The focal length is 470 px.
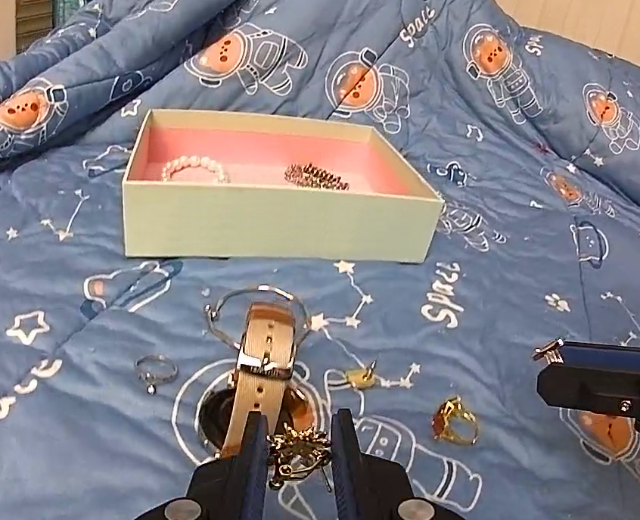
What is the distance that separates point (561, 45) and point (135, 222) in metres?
0.65

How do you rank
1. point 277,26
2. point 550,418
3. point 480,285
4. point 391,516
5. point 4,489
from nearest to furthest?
1. point 391,516
2. point 4,489
3. point 550,418
4. point 480,285
5. point 277,26

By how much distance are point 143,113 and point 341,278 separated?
0.842 feet

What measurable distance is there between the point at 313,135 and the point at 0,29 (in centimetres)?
46.3

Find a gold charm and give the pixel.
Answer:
(299, 452)

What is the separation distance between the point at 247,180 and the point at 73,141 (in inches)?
6.71

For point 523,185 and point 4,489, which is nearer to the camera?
point 4,489

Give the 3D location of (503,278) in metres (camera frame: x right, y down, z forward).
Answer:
(0.135, 0.011, 0.324)

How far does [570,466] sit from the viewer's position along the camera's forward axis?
0.19 meters

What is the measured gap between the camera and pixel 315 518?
0.15 metres

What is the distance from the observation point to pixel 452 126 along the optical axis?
515 mm

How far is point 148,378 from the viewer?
0.611 ft

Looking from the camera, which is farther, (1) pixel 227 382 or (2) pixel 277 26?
(2) pixel 277 26

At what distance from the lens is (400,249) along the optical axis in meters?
0.30

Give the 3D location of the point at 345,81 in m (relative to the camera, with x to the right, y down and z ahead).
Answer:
(0.027, -0.187, 0.460)

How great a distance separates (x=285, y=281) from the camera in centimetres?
26.7

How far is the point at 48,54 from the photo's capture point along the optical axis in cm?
36.1

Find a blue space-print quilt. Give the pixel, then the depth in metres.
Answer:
[530,218], 0.426 metres

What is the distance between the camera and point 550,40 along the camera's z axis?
1.906 ft
